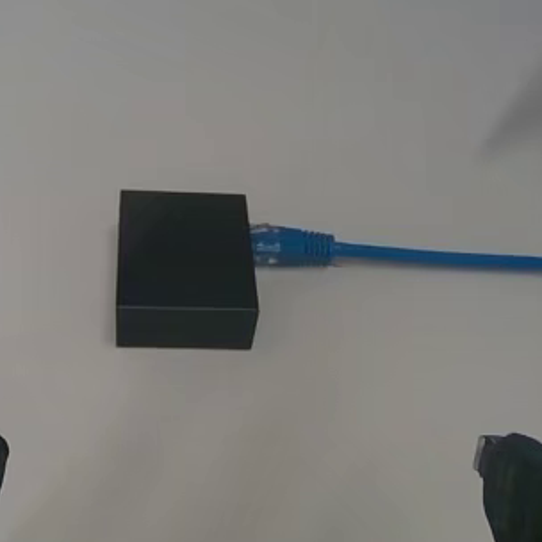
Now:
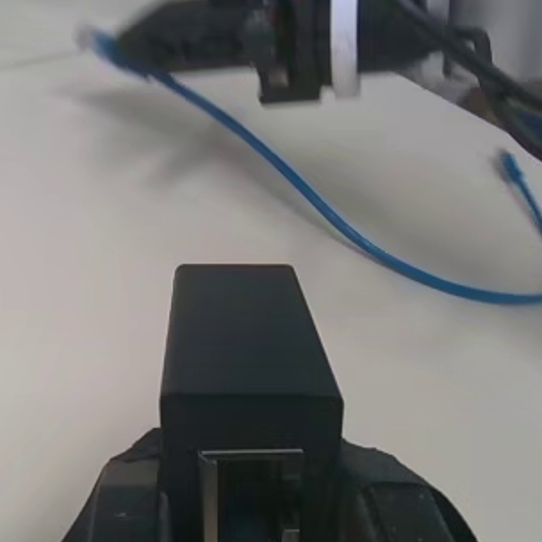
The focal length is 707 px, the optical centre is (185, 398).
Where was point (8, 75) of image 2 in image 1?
out of view
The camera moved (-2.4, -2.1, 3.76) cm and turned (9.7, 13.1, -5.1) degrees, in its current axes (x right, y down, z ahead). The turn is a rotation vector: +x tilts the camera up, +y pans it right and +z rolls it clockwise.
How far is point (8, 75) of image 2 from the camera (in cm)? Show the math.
Same point in image 1: out of view, so can't triangulate
Depth by eye: about 36.3 cm
